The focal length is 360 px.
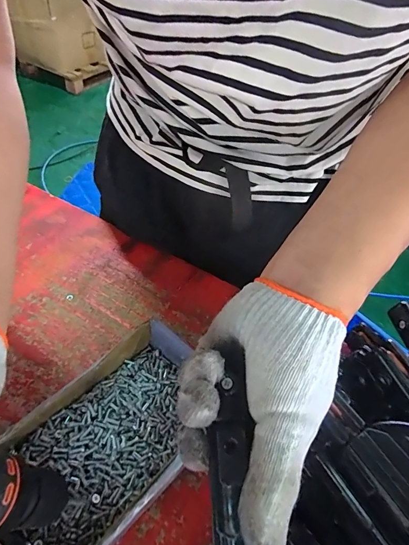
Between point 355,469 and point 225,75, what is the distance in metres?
0.28

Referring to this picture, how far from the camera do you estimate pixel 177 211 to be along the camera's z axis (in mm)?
452

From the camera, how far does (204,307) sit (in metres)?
0.46

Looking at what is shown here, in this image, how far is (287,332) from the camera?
0.21 m

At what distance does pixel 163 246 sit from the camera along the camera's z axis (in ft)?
1.68

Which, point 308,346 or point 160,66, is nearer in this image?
point 308,346

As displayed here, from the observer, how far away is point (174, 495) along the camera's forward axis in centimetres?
32.5

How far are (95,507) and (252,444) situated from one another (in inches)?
7.27

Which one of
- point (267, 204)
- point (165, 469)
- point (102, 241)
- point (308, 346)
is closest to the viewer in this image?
point (308, 346)

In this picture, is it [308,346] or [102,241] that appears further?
[102,241]

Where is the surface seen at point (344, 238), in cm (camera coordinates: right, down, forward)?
(9.0, -2.2, 23.2)

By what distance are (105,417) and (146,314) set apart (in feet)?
0.44

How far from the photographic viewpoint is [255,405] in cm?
20.7

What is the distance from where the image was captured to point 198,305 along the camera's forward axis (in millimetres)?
462

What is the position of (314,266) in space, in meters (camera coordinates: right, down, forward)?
(0.071, -0.004, 0.232)

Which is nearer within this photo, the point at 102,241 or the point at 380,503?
the point at 380,503

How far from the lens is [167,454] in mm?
333

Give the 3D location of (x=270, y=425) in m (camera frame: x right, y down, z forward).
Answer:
(0.036, 0.084, 0.200)

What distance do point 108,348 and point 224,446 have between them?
243 mm

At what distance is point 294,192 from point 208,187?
0.10m

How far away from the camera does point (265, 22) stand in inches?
8.21

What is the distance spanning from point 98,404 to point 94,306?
13.1cm

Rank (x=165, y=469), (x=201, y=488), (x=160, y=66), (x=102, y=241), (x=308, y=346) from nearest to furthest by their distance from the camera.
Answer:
1. (x=308, y=346)
2. (x=160, y=66)
3. (x=165, y=469)
4. (x=201, y=488)
5. (x=102, y=241)
